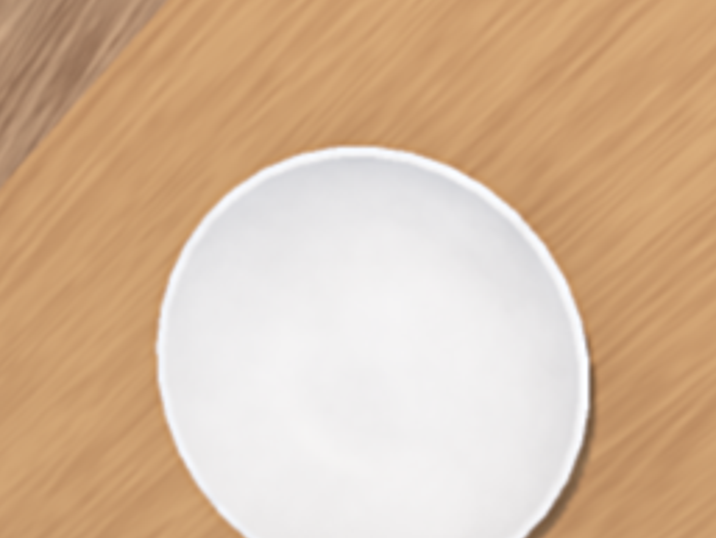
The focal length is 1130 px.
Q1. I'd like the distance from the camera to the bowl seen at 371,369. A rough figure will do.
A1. approx. 18 inches

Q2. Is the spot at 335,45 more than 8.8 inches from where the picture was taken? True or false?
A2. true

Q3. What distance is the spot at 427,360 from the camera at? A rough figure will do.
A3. approx. 17 inches

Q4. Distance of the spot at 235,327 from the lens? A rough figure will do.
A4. approx. 18 inches

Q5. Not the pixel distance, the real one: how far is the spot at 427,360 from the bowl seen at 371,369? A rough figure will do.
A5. approx. 1 inch

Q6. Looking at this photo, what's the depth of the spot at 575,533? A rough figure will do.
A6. approx. 17 inches

